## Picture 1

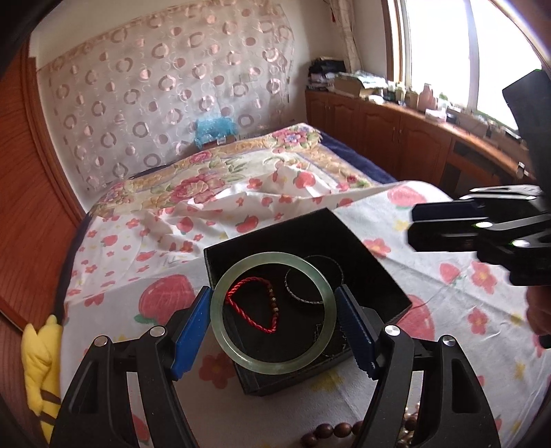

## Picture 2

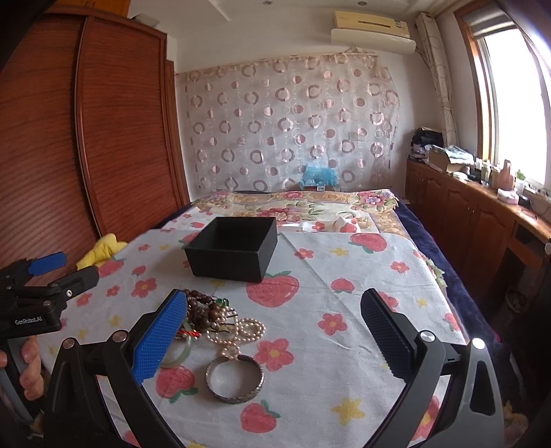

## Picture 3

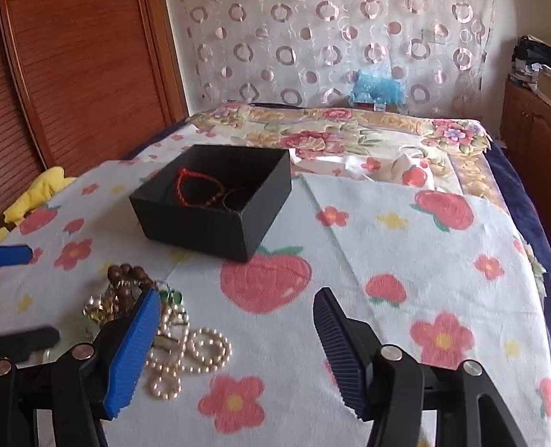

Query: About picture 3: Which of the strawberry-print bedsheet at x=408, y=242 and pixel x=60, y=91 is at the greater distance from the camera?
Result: Pixel x=60, y=91.
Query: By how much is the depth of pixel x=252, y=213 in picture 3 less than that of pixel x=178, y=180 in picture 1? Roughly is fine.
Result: 752 mm.
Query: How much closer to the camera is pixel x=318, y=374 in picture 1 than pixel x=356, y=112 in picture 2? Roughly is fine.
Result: 1580 mm.
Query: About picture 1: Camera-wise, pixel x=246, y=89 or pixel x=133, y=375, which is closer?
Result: Pixel x=133, y=375.
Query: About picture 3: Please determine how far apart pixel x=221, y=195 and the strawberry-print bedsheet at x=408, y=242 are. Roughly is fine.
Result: 216 mm.
